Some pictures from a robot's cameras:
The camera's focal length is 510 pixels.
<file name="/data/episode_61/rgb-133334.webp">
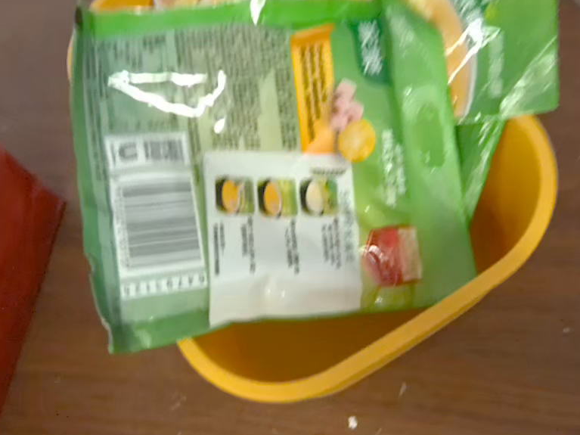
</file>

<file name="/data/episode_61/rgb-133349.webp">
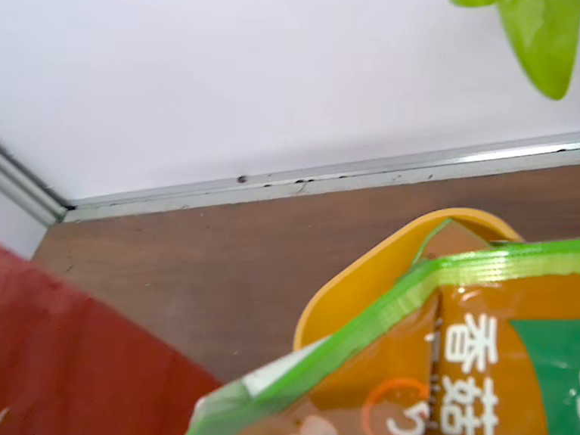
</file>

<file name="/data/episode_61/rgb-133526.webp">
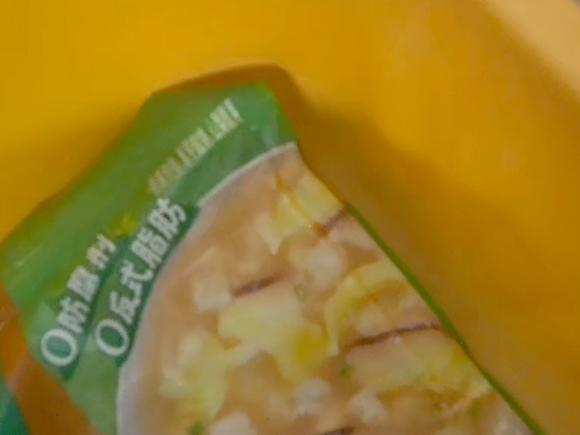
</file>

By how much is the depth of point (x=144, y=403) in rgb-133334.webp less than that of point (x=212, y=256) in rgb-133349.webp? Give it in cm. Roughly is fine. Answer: 28 cm
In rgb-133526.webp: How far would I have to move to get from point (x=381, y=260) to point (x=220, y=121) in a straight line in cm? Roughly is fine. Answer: 4 cm
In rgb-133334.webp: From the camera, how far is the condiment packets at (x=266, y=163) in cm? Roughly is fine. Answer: 21 cm
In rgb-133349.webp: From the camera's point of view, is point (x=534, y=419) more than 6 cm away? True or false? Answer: true
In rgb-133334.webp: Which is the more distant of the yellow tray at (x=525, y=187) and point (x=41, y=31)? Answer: point (x=41, y=31)
